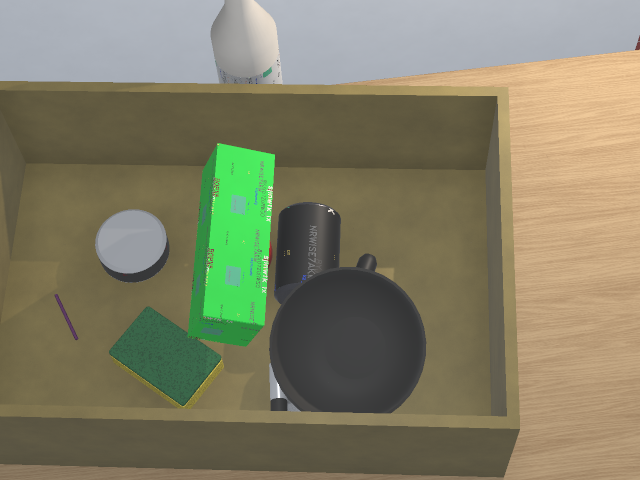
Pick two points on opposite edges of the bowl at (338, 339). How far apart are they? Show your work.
Physical span ≈ 16.5 cm
Edges: (270, 338), (425, 341)
Span in pixels = √((425 - 270)² + (341 - 338)²) = 155 px
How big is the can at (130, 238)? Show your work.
Physical span ≈ 8.9 cm
Edges: (121, 211), (144, 280)
Span in pixels = √((144 - 121)² + (280 - 211)²) = 73 px
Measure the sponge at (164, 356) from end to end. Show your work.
Physical span ≈ 11.5 cm
Edges: (126, 330), (207, 387)
Span in pixels = √((207 - 126)² + (387 - 330)²) = 99 px
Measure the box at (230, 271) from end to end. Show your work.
Physical span ≈ 21.8 cm
Edges: (224, 342), (242, 148)
Span in pixels = √((242 - 224)² + (342 - 148)²) = 195 px
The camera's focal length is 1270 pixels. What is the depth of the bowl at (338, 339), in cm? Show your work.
Distance = focal length × physical span / span in pixels = 1270 × 16.5 / 155 = 135.2 cm
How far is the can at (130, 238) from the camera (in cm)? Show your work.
Distance = focal length × physical span / span in pixels = 1270 × 8.9 / 73 = 154.8 cm
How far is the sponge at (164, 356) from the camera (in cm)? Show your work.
Distance = focal length × physical span / span in pixels = 1270 × 11.5 / 99 = 147.5 cm
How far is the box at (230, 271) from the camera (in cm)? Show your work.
Distance = focal length × physical span / span in pixels = 1270 × 21.8 / 195 = 142.0 cm
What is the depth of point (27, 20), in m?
1.96
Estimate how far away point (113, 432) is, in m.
1.31
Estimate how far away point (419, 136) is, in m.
1.51
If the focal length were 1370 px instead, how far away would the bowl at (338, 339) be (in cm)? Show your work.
Distance = focal length × physical span / span in pixels = 1370 × 16.5 / 155 = 145.8 cm
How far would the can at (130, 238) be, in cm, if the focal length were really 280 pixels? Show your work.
Distance = focal length × physical span / span in pixels = 280 × 8.9 / 73 = 34.1 cm
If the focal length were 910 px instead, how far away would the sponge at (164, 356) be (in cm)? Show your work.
Distance = focal length × physical span / span in pixels = 910 × 11.5 / 99 = 105.7 cm
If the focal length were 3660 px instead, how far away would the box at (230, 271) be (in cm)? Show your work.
Distance = focal length × physical span / span in pixels = 3660 × 21.8 / 195 = 409.2 cm
